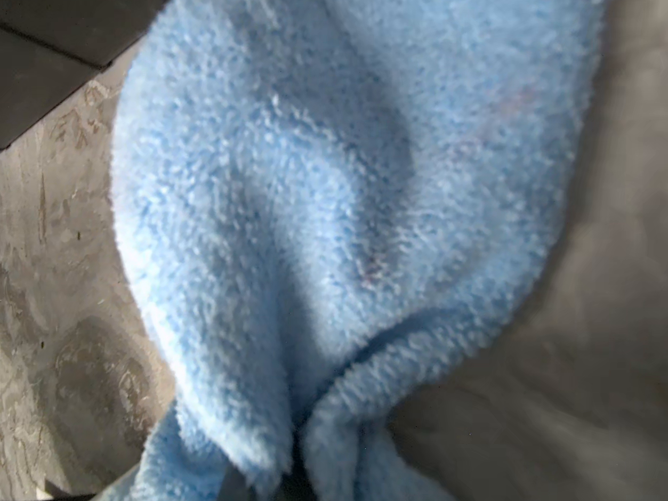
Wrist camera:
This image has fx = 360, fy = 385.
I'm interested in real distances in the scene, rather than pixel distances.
How far is the point at <558, 89> to the point at <27, 411>? No need to be exact. Answer in a sentence.
The distance of the point at <558, 89> from the point at <27, 411> is about 33 centimetres.

Which is at a greater distance from the camera, the point at <558, 89> or the point at <27, 411>? Answer in a sentence.
Of the point at <558, 89> and the point at <27, 411>, the more distant from the viewpoint is the point at <27, 411>.

What's the range from the camera to the point at <603, 75>? No need to be exact. Answer in a sentence.
The point at <603, 75> sits 8 centimetres from the camera.

